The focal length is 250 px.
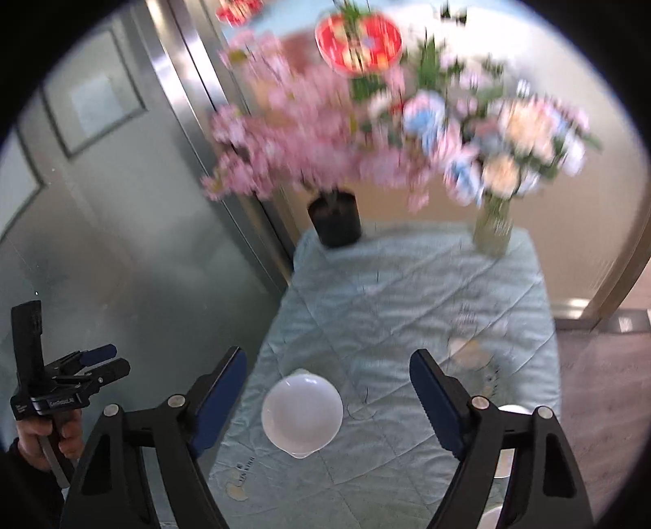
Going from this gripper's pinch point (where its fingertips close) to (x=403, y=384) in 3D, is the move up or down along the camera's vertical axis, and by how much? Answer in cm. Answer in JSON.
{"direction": "down", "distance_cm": 13.3}

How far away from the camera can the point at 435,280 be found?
48.2cm

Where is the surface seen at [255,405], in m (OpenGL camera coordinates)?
(-0.135, -0.235, -0.412)

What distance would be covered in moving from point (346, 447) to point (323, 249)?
0.466m

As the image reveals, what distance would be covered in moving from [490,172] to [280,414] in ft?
1.735

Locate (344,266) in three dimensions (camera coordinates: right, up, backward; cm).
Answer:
(3.9, 3.3, -58.1)

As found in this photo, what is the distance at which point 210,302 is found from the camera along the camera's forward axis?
32.28 inches

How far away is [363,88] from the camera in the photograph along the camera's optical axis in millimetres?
343

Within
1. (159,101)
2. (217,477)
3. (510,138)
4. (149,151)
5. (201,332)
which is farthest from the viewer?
(201,332)

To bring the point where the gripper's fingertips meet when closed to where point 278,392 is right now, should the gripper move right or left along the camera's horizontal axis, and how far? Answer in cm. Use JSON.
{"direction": "left", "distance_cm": 8.9}

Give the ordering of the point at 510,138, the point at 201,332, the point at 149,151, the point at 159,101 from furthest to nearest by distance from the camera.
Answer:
the point at 201,332, the point at 149,151, the point at 159,101, the point at 510,138

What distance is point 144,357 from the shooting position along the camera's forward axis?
0.621 metres

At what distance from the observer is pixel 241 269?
34.71 inches

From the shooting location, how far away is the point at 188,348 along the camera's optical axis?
774 mm

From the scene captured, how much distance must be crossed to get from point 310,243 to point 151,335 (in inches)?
23.30

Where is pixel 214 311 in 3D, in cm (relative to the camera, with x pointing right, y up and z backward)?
(-41.2, -11.1, -84.2)

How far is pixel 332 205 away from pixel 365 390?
425mm

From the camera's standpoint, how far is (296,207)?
2.606ft

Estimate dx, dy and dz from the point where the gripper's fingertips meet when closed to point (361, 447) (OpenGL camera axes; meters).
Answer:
(0.051, -0.220, -0.190)

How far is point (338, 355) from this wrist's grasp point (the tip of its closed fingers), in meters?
0.326

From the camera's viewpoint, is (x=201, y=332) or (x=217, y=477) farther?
(x=201, y=332)

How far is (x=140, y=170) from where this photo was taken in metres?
0.487

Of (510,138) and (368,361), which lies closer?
(510,138)

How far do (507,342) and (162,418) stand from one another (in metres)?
0.476

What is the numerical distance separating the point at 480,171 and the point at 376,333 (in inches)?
13.24

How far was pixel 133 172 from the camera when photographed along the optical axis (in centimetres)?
47.3

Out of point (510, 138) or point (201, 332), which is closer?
point (510, 138)
